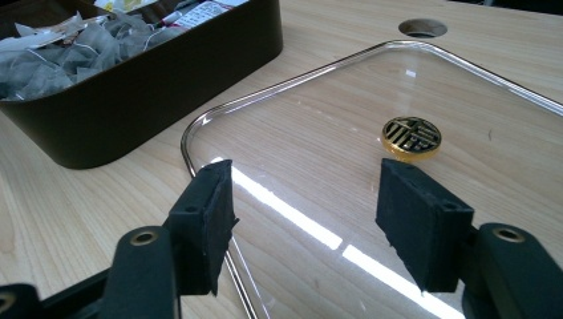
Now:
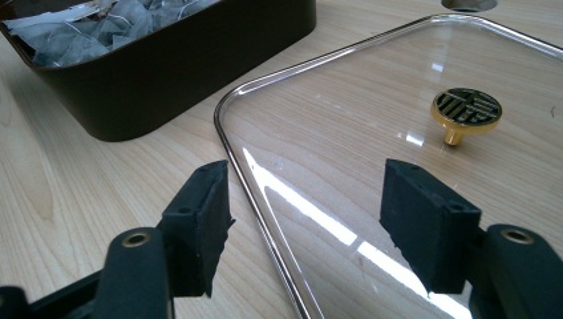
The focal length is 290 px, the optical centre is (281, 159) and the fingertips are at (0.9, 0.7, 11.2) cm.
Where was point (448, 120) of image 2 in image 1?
[394, 147]
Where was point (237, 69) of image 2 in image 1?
[205, 94]
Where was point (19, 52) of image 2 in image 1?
out of view
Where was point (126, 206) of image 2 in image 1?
[92, 236]
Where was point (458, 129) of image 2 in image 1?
[404, 156]
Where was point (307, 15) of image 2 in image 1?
[275, 38]
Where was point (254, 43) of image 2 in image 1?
[221, 69]
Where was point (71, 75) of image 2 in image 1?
[35, 107]
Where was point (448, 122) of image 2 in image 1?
[395, 149]
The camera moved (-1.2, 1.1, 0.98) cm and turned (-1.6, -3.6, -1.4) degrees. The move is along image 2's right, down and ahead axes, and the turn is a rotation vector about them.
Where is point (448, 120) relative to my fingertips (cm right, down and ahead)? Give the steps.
Match in image 1: (394, 147)
Lens distortion: small
With the camera's turn undone = (394, 147) rotated by (1.6, 3.6, 1.4) degrees = (416, 142)
Parallax in x = 416 - 448 = -32 px
Pixels from centre = 416 - 281 = 135 px
Depth = (focal length * move right - pixels from centre * move ahead) / parallax = (290 * (-1.2) - 135 * 0.98) / (-32) = (-348 - 132.3) / (-32) = -480.3 / (-32) = 15.0 cm
Right of the camera = (x - centre x) * depth / focal length = (448 - 281) * 15.0 / 290 = 8.6 cm
Down from the camera = (y - centre y) * depth / focal length = (120 - 159) * 15.0 / 290 = -2.0 cm
From the fingertips = (right, down, depth) - fingertips = (8.6, -2.0, 15.0) - (0.9, 0.7, 11.2) = (7.7, -2.7, 3.8) cm
Between the fingers? no
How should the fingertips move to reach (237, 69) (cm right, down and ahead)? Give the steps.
Match in image 1: (205, 94)
Lens distortion: small
With the camera's turn undone = (205, 94) rotated by (1.6, 3.6, 1.4) degrees = (225, 85)
Parallax in y = 85 - 69 = 16 px
Pixels from centre = 85 - 159 = -74 px
Depth = (focal length * move down - pixels from centre * move ahead) / parallax = (290 * 1.1 - (-74) * 0.98) / 16 = (319 - (-72.52)) / 16 = 391.52 / 16 = 24.5 cm
Right of the camera = (x - centre x) * depth / focal length = (237 - 281) * 24.5 / 290 = -3.7 cm
Down from the camera = (y - centre y) * depth / focal length = (69 - 159) * 24.5 / 290 = -7.6 cm
From the fingertips = (right, down, depth) - fingertips = (-3.7, -7.6, 24.5) - (0.9, 0.7, 11.2) = (-4.6, -8.3, 13.3) cm
Between the fingers? no
